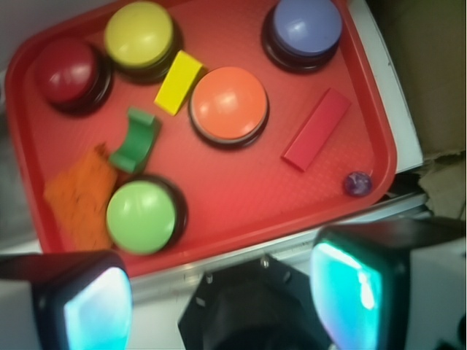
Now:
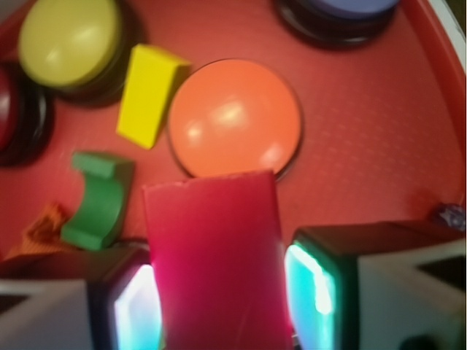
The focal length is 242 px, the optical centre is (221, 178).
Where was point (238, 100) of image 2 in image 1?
[233, 92]
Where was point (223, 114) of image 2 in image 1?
[223, 99]
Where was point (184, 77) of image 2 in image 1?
[203, 74]
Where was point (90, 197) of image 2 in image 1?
[132, 138]
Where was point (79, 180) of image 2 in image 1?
[122, 130]
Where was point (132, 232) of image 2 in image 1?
[152, 169]
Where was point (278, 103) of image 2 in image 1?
[255, 94]
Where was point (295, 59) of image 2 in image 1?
[270, 75]
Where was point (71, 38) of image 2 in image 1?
[141, 39]
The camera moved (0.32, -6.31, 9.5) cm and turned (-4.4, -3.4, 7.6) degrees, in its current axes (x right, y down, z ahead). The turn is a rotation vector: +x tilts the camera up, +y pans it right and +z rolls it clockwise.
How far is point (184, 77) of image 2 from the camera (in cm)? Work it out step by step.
Same point in image 1: (203, 74)
Lens distortion: small
With the camera's turn undone = (203, 74) rotated by (4.4, 3.4, -7.6) degrees = (202, 54)
Parallax in y = 54 - 77 = -23 px
Pixels from centre = 54 - 178 = -124 px
Depth = (focal length · move down - pixels from centre · move ahead) / parallax = (242 · (-6.31) - (-124) · 9.5) / (-23) = (-1527.02 - (-1178)) / (-23) = -349.02 / (-23) = 15.2 cm
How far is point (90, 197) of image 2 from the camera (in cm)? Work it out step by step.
Same point in image 1: (132, 138)
Lens distortion: small
With the camera's turn undone = (132, 138) rotated by (4.4, 3.4, -7.6) degrees = (141, 131)
Parallax in y = 131 - 197 = -66 px
Pixels from centre = 131 - 178 = -47 px
Depth = (focal length · move down - pixels from centre · move ahead) / parallax = (242 · (-6.31) - (-47) · 9.5) / (-66) = (-1527.02 - (-446.5)) / (-66) = -1080.52 / (-66) = 16.4 cm
